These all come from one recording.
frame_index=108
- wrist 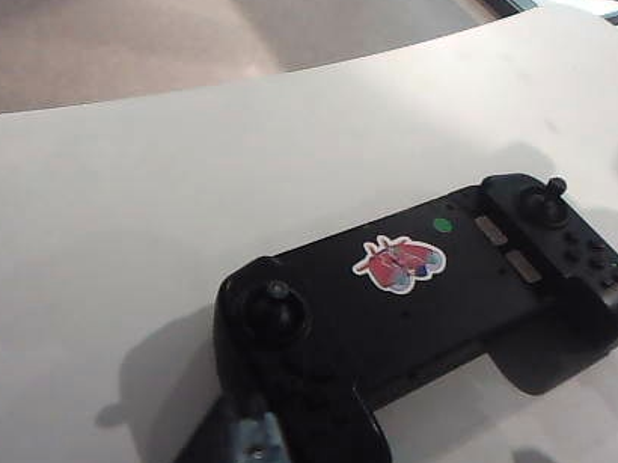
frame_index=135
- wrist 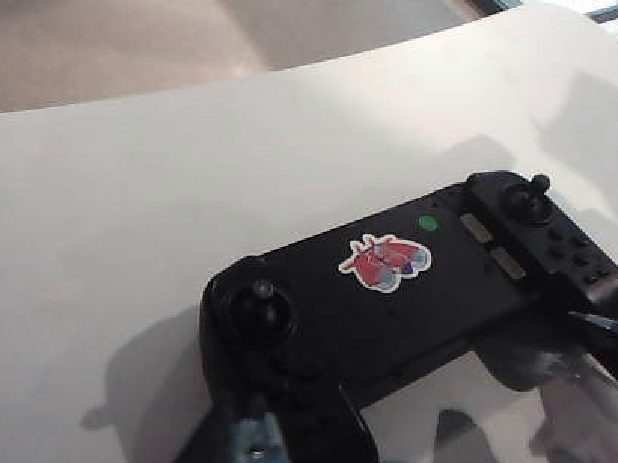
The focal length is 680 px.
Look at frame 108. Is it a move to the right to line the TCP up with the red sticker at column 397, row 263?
yes
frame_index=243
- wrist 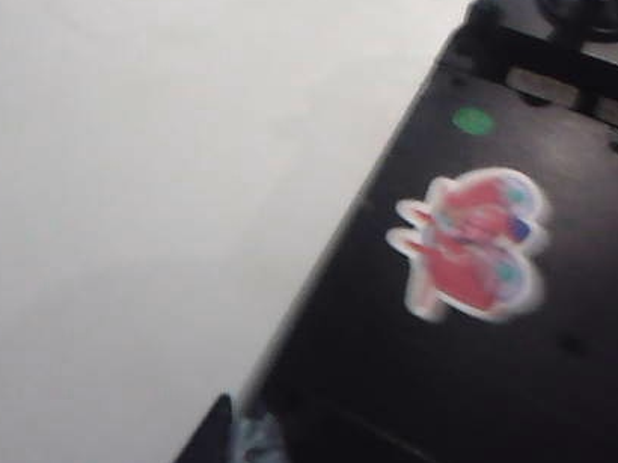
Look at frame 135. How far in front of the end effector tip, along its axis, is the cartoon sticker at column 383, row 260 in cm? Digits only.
21.7
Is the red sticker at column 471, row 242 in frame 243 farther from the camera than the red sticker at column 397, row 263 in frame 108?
no
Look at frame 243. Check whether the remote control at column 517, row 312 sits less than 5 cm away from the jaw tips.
no
